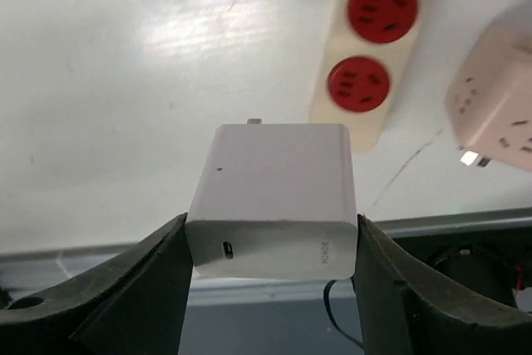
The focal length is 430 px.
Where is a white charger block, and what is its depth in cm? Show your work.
Location: (273, 210)
Endpoints: (192, 201), (354, 201)
Span in pixels = 354 - 192 = 162 px
Real span: about 5.2 cm
Distance from the camera = focal length * real span / span in pixels = 430 * 5.2 / 162 = 13.8 cm
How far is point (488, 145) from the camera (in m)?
0.236
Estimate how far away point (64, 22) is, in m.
0.276
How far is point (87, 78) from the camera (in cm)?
30.2
